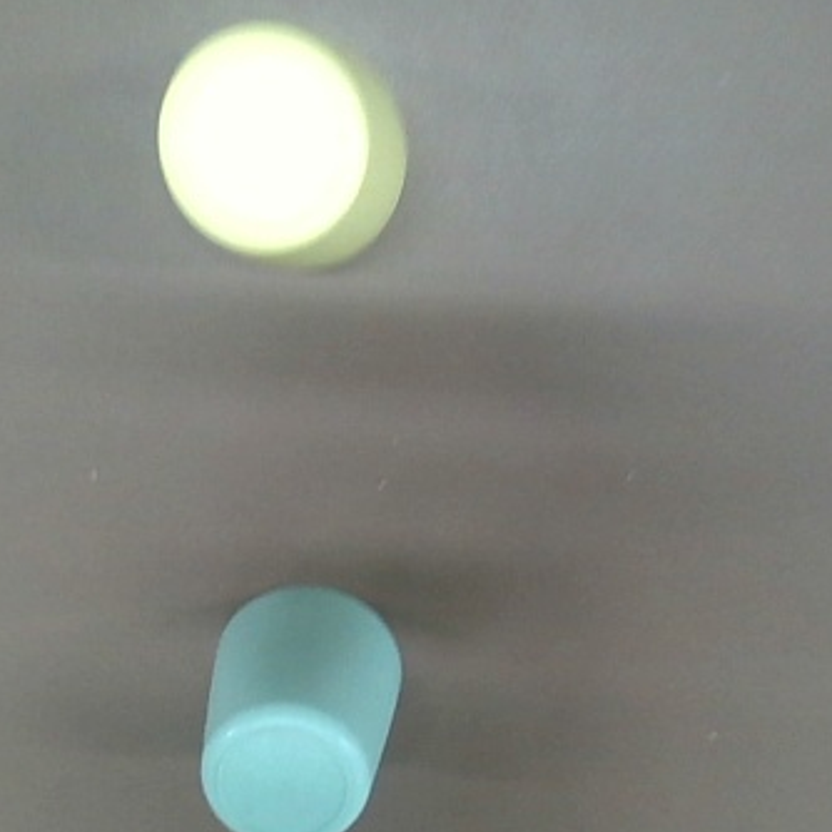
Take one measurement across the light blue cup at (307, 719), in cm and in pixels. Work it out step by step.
Physical size ≈ 6.4 cm
Endpoints: (210, 703), (387, 733)
Apparent size = sqrt((387 - 210)^2 + (733 - 703)^2) = 180 px
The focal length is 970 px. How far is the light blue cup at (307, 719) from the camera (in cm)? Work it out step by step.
Depth = focal length * physical size / apparent size = 970 * 6.4 / 180 = 34.5 cm
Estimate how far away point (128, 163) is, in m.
0.335
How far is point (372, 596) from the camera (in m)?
0.384
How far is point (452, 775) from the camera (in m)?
0.408
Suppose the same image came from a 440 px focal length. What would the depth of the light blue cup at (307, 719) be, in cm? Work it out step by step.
Depth = focal length * physical size / apparent size = 440 * 6.4 / 180 = 15.6 cm
